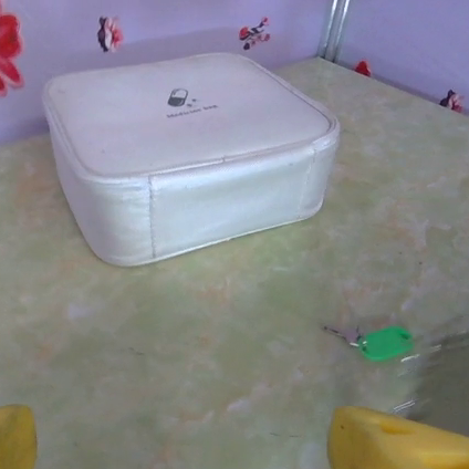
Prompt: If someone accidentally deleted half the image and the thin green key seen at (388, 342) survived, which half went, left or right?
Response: left

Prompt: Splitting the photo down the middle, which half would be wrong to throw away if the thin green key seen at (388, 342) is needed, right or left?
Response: right

